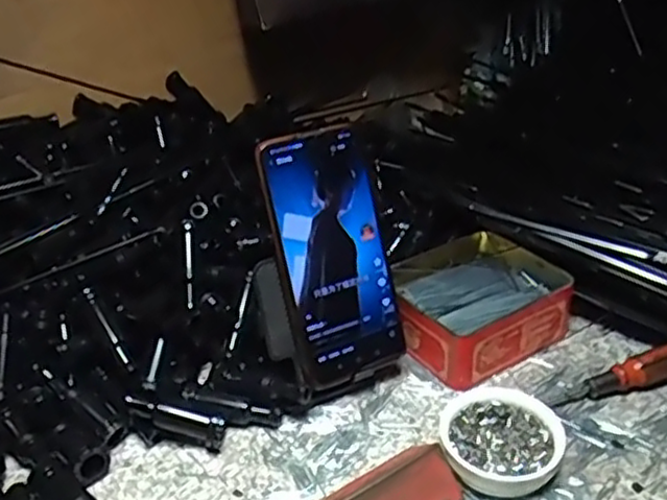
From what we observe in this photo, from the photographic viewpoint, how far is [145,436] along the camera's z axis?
48.0 cm

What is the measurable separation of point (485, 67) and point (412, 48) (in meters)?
0.082

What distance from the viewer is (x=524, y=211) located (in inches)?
22.99

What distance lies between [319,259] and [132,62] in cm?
31.2

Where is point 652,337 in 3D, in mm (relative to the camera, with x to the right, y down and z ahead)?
(237, 65, 542)

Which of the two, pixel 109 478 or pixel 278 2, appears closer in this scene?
pixel 109 478

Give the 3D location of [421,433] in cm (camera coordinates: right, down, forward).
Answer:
(5.8, 12.1, 48.1)

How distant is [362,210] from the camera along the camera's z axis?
1.625ft

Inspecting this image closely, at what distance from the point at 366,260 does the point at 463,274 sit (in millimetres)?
131

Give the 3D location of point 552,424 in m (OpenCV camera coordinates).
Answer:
(0.134, 0.107, 0.448)

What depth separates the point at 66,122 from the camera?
0.649 meters

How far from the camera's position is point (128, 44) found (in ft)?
2.175

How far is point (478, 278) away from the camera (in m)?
0.594

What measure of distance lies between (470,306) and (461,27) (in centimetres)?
37.2

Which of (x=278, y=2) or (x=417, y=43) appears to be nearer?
(x=278, y=2)

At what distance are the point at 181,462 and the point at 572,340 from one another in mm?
303

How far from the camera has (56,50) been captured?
2.078ft

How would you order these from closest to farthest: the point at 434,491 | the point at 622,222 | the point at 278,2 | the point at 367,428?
the point at 434,491 < the point at 367,428 < the point at 622,222 < the point at 278,2

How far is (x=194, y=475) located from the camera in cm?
45.3

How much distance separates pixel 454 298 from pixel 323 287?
132mm

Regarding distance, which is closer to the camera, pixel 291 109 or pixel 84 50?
pixel 84 50

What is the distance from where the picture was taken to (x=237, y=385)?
1.623ft

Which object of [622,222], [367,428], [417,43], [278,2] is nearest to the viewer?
[367,428]
